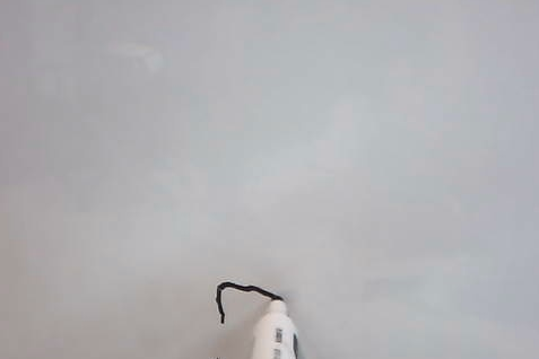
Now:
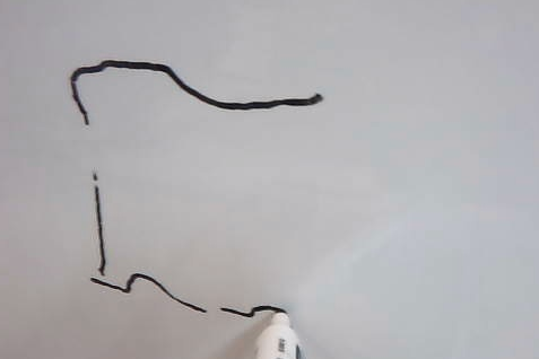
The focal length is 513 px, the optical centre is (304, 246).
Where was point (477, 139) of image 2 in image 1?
out of view
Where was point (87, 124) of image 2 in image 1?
[222, 322]
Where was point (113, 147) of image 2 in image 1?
[241, 347]
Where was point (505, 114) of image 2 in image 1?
out of view
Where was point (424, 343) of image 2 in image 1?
out of view
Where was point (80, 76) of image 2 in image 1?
[227, 287]
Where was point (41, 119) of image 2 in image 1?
[182, 303]
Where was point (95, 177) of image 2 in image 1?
out of view
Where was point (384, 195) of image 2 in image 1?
out of view
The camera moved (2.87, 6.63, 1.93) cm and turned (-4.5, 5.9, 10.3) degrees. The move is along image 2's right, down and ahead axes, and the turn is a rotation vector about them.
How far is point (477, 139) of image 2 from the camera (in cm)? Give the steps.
Match in image 1: out of view, so can't triangulate
Depth ~ 13.5 cm
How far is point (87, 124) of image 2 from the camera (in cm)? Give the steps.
Match in image 1: (222, 322)
Lens distortion: small
With the camera's turn undone = (222, 322) rotated by (4.5, -5.9, -10.3) degrees = (180, 301)
Parallax in y = 301 - 124 = 177 px
Pixels from centre = 301 - 246 = 55 px
Depth = (focal length * move down - pixels from centre * move ahead) / parallax = (513 * 6.63 - 55 * 1.93) / 177 = (3401.19 - 106.15) / 177 = 3295.04 / 177 = 18.6 cm
